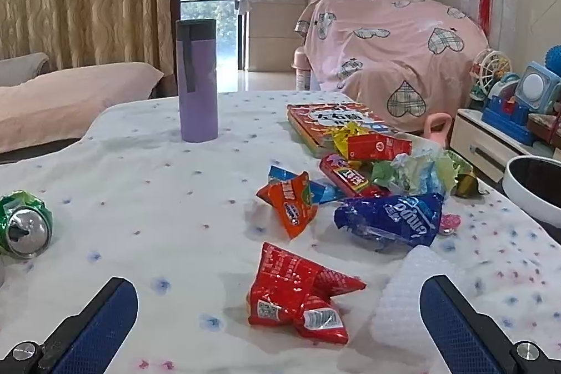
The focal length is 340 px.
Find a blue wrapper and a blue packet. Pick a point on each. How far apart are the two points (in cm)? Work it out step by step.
Blue wrapper: pixel (411, 220), depth ≈ 30.6 cm
Blue packet: pixel (325, 193), depth ≈ 40.4 cm
Difference in the image plane ≈ 7.4 cm
Depth difference = 40.4 − 30.6 = 9.8 cm
Total distance = √(difference in the image plane² + depth difference²) = √(7.4² + 9.8²) = 12.3 cm
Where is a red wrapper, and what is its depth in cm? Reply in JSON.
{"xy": [368, 148], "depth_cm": 40.4}
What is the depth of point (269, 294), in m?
0.226
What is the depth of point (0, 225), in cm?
26.1
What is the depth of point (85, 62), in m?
2.059
